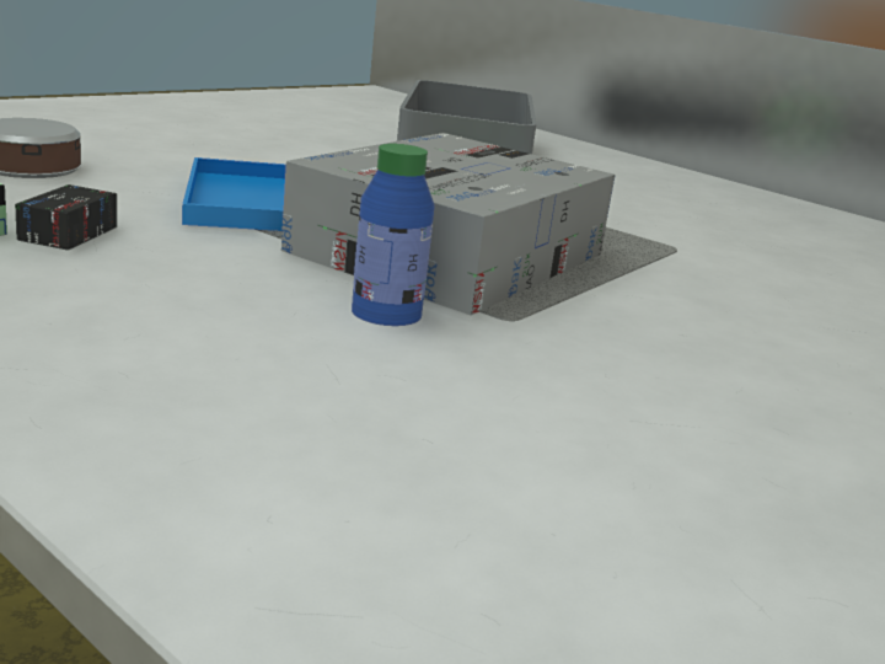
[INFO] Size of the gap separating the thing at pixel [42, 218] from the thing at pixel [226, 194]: 4.7 cm
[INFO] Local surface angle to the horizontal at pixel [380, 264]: 90°
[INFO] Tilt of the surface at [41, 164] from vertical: 0°
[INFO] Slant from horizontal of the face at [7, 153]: 90°
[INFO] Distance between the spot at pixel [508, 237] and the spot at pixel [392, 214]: 10.1 cm
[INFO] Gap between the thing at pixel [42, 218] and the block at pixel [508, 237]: 12.5 cm
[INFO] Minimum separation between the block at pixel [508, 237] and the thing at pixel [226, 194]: 0.6 cm
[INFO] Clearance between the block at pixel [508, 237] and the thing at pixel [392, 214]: 1.3 cm
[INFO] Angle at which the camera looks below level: 22°
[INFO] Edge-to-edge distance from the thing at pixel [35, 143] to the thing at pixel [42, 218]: 11.4 cm
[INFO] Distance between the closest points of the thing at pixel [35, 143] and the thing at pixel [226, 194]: 9.7 cm
